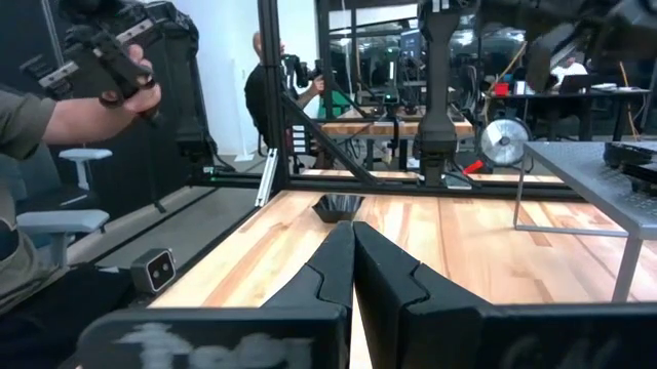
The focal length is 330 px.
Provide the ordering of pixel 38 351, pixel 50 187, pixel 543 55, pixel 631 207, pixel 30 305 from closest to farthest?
pixel 631 207
pixel 543 55
pixel 38 351
pixel 30 305
pixel 50 187

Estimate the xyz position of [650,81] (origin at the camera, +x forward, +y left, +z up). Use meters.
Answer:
(3.222, -3.159, 1.009)

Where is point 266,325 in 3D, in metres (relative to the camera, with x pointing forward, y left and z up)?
(0.033, 0.006, -0.014)

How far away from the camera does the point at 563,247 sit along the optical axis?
1.672 ft

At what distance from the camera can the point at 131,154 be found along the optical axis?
2788 millimetres

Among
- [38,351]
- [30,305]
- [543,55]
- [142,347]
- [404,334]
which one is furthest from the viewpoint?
[30,305]

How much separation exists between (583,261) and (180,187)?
3421mm

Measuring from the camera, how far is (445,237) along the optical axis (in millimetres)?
562

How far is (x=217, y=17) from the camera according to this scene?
11.804ft

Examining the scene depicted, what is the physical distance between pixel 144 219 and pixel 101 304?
2.696 meters

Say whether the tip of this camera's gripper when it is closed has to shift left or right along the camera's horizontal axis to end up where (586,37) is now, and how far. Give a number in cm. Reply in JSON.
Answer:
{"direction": "right", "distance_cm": 23.9}

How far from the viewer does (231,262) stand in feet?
1.708

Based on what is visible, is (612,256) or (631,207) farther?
(612,256)

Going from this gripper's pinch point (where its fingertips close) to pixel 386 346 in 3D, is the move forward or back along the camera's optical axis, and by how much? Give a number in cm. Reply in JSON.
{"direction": "back", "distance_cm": 3.7}

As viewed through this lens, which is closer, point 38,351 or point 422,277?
point 422,277

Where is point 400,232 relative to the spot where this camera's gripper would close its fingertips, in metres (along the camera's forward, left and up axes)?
(0.482, -0.122, -0.065)

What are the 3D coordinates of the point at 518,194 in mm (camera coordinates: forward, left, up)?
(602, -350, -17)

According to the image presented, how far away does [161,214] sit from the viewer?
2936 mm

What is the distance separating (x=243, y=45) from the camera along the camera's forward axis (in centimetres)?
375.1

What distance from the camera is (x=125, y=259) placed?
221.1cm

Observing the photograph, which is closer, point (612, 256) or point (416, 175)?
point (612, 256)

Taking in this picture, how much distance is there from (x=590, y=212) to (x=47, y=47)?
292.5 cm

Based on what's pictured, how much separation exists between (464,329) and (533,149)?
1.751ft

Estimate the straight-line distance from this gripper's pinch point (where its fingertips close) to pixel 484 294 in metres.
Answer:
0.376

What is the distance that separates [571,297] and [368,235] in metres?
0.437

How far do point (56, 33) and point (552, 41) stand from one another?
2.854 meters

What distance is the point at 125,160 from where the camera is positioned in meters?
2.738
